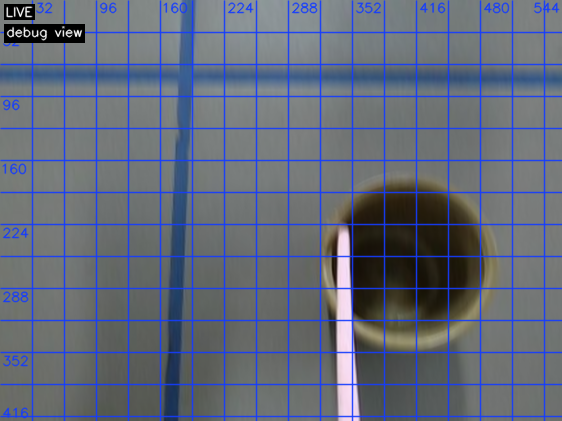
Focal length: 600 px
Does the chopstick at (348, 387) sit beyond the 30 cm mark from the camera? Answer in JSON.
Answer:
{"answer": false}
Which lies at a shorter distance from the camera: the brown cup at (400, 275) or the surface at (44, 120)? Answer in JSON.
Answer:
{"answer": "brown cup at (400, 275)"}
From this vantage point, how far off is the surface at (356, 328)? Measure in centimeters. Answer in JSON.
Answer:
{"answer_cm": 29.5}
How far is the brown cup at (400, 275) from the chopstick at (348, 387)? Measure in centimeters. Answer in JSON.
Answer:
{"answer_cm": 20.8}
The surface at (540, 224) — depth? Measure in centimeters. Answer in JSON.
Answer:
{"answer_cm": 40.0}
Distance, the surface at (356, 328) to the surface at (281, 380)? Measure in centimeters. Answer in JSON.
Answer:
{"answer_cm": 12.4}
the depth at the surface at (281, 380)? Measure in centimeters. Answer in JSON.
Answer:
{"answer_cm": 39.9}
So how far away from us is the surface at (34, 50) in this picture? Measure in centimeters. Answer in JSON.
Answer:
{"answer_cm": 44.5}
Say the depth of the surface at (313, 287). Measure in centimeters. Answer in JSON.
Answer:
{"answer_cm": 40.6}
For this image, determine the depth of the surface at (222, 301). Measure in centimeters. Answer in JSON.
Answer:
{"answer_cm": 41.0}
